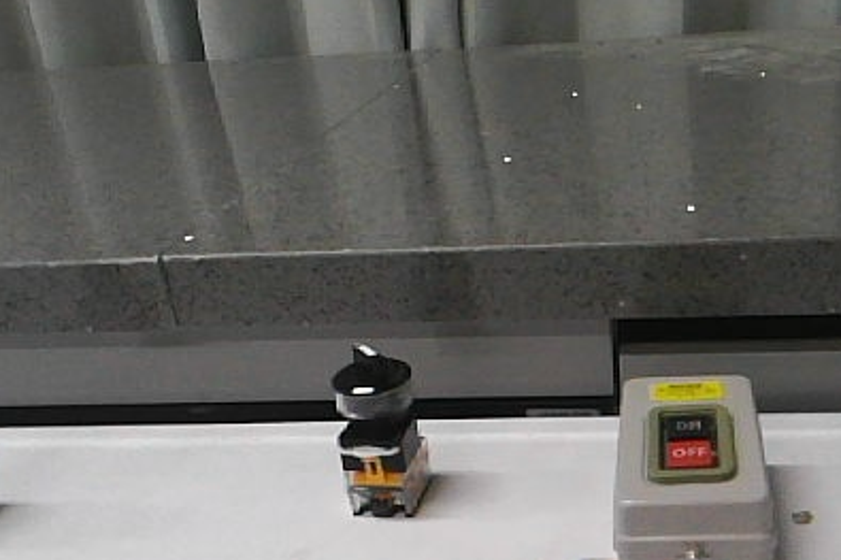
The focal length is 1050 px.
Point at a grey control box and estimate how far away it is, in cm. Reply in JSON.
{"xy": [693, 488], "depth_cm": 38.3}
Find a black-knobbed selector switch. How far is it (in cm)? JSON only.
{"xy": [373, 435], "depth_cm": 45.1}
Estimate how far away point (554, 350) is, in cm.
53.5
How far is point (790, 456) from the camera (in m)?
0.492
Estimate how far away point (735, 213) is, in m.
0.524
